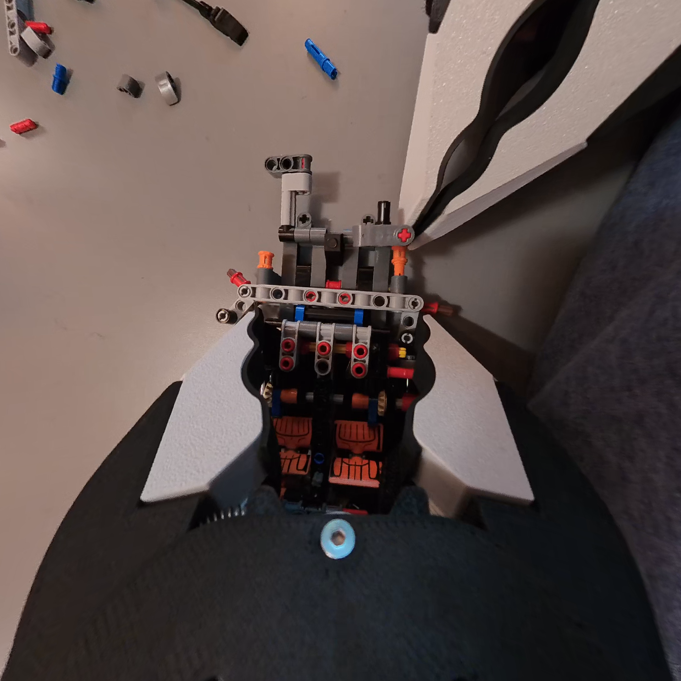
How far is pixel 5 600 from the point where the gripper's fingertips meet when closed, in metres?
0.294

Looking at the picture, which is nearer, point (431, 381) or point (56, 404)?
point (431, 381)

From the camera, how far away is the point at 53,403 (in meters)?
0.185

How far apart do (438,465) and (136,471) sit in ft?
0.222

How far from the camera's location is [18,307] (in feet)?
0.618

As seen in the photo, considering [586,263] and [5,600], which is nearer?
[586,263]

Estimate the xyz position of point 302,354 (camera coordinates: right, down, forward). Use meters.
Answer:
(-0.018, 0.007, 0.134)

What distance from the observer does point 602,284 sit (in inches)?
4.35

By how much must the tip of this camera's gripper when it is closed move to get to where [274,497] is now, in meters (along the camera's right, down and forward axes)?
(-0.014, 0.047, -0.093)

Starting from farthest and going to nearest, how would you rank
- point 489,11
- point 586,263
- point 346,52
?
point 346,52 > point 586,263 > point 489,11

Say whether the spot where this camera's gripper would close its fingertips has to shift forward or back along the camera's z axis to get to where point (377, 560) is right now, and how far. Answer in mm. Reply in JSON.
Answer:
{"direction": "back", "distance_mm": 105}

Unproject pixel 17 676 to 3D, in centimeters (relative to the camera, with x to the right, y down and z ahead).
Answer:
(-4.4, 4.6, 3.9)

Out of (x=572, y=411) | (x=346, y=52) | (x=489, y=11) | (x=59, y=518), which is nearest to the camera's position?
(x=489, y=11)

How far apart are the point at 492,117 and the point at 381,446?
0.578 feet

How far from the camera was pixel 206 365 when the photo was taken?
95 mm

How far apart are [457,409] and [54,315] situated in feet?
0.803

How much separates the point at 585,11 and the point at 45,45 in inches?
11.46

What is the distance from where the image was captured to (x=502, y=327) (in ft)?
0.485

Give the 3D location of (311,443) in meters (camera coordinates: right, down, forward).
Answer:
(-0.013, 0.047, 0.129)

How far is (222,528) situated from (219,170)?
0.187 m

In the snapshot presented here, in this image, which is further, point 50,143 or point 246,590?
point 50,143

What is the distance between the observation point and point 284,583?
1.74 inches

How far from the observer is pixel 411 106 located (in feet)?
0.506

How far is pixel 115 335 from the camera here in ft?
0.587

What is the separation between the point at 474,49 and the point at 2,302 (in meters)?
0.291

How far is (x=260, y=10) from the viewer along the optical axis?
0.166m

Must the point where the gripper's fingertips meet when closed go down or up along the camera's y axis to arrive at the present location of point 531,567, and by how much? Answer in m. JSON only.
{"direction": "down", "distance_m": 0.054}
